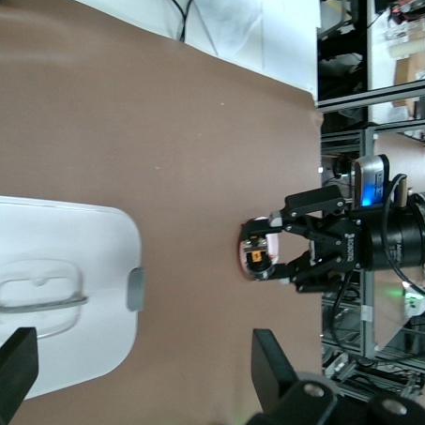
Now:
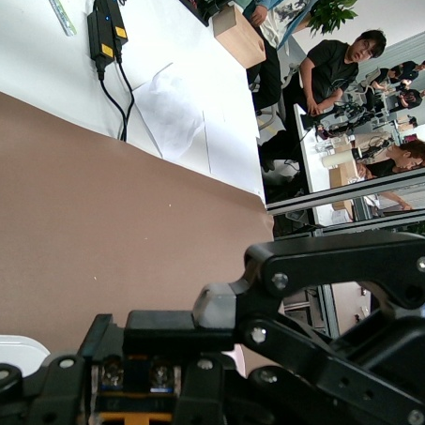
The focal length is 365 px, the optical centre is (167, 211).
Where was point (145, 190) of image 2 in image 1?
[201, 90]
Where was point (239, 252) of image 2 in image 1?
[283, 150]
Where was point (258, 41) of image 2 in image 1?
out of view
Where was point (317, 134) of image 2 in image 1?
[390, 18]
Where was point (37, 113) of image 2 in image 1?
[108, 20]
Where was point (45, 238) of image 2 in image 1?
[118, 134]
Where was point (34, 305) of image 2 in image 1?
[112, 187]
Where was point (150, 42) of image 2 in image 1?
out of view
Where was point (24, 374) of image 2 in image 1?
[118, 233]
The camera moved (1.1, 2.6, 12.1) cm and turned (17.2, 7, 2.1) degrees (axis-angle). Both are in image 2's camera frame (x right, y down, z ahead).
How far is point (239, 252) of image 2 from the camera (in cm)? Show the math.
Match in image 1: (283, 150)
Lens distortion: small
Without the rotation = (283, 150) rotated by (-17.2, -7, -2.1) degrees = (234, 257)
Shift in x = 234 - 239 = -5 px, too small to triangulate
Depth: about 107.8 cm
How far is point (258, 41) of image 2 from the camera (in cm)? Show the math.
Match in image 1: out of view, so can't triangulate
Depth: about 140.6 cm
